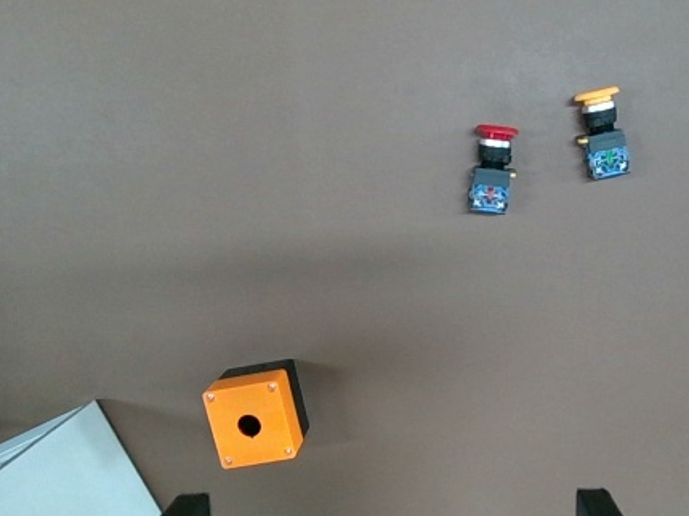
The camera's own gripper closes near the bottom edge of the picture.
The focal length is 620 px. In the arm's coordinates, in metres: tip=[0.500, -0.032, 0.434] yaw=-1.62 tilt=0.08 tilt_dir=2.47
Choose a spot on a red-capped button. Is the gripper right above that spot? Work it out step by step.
Red-capped button: at (489, 130)
Spot straight below the gripper: (441, 255)
Offset right in the image ≈ 0.044 m
Offset up in the image ≈ 0.114 m
Image right, in the arm's axes = (cos(yaw), sin(yaw)) = (cos(-1.62), sin(-1.62)) = (-0.049, -0.999)
Image up, in the arm's axes = (-sin(yaw), cos(yaw)) = (0.999, -0.049)
Move = offset right · image right + offset up · image up = 0.044 · (-0.049, -0.999) + 0.114 · (0.999, -0.049) = (0.112, -0.050) m
New position = tip + move = (0.500, -0.032) + (0.112, -0.050) = (0.612, -0.082) m
Distance to move = √(0.112² + (-0.050)²) = 0.123 m
Lined up (within 0.02 m)? 0.123 ≥ 0.02, so no
